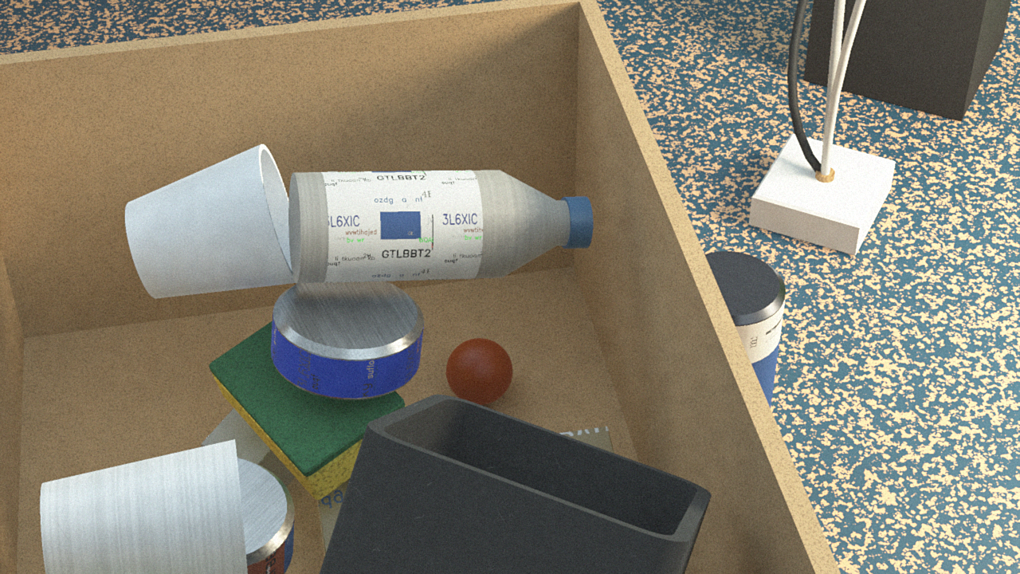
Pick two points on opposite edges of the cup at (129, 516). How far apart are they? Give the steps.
Physical span ≈ 9.3 cm
Edges: (41, 524), (241, 506)
Span in pixels = √((241 − 41)² + (524 − 506)²) = 201 px
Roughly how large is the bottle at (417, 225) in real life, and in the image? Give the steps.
Physical span ≈ 17.2 cm
Edges: (288, 227), (592, 223)
Span in pixels = √((592 − 288)² + (227 − 223)²) = 304 px
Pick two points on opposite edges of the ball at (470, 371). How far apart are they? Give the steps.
Physical span ≈ 4.1 cm
Edges: (446, 371), (511, 371)
Span in pixels = 511 − 446 = 65 px
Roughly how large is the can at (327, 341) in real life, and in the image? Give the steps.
Physical span ≈ 8.3 cm
Edges: (271, 341), (421, 341)
Span in pixels = 421 − 271 = 150 px
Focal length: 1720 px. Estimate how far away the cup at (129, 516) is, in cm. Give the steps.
Depth = focal length × physical span ÷ span in pixels = 1720 × 9.3 ÷ 201 = 79.6 cm
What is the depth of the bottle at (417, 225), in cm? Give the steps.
Depth = focal length × physical span ÷ span in pixels = 1720 × 17.2 ÷ 304 = 97.3 cm
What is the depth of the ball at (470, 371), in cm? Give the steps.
Depth = focal length × physical span ÷ span in pixels = 1720 × 4.1 ÷ 65 = 108.5 cm
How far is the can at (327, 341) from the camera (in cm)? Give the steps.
Depth = focal length × physical span ÷ span in pixels = 1720 × 8.3 ÷ 150 = 95.2 cm
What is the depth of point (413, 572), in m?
0.708
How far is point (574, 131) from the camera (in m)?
1.134
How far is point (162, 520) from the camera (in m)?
0.806
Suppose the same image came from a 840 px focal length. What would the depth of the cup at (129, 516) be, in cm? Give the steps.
Depth = focal length × physical span ÷ span in pixels = 840 × 9.3 ÷ 201 = 38.9 cm
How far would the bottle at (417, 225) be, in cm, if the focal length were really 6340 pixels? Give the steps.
Depth = focal length × physical span ÷ span in pixels = 6340 × 17.2 ÷ 304 = 358.7 cm
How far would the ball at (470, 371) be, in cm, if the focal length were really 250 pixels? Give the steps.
Depth = focal length × physical span ÷ span in pixels = 250 × 4.1 ÷ 65 = 15.8 cm
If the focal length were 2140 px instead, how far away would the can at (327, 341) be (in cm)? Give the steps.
Depth = focal length × physical span ÷ span in pixels = 2140 × 8.3 ÷ 150 = 118.4 cm
